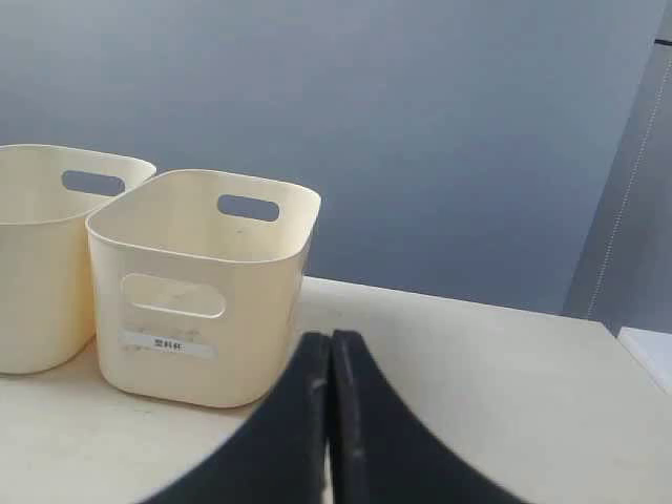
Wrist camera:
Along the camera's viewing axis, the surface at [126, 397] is four hundred forty millimetres out.
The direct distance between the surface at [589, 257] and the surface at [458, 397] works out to six hundred twenty-six millimetres.
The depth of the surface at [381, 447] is seventy-two millimetres.
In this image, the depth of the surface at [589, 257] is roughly one thousand three millimetres.
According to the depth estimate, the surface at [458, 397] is five hundred ten millimetres from the camera.
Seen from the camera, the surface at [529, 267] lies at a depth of one thousand three millimetres.
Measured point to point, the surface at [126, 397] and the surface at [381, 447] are four hundred twenty-five millimetres apart.
